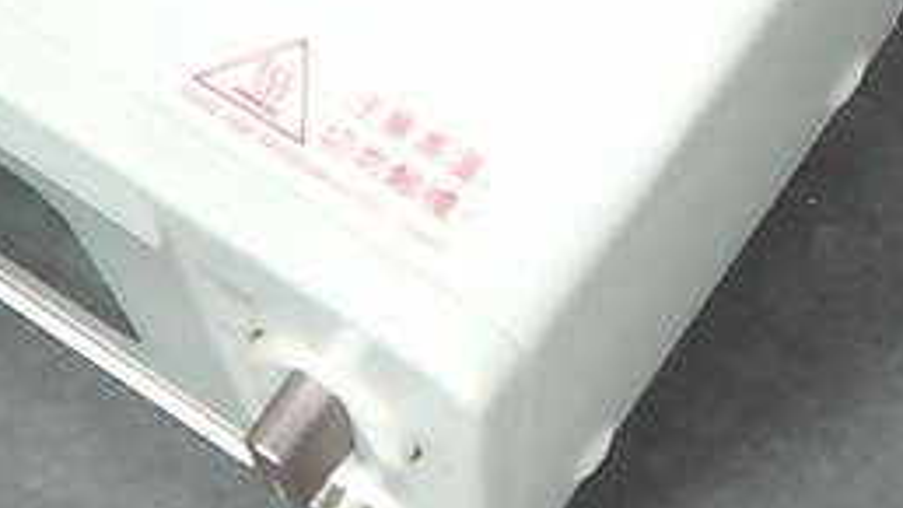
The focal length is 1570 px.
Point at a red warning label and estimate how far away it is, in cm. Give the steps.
Pixel: (264, 78)
Edge pixels: (215, 91), (306, 91)
Size in pixels = 306 - 215 = 91 px
Real size ≈ 1.4 cm
Depth = focal length × real size / size in pixels = 1570 × 1.4 / 91 = 24.2 cm
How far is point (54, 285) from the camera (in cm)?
37.9
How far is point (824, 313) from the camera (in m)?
0.44
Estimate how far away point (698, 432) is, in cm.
43.4
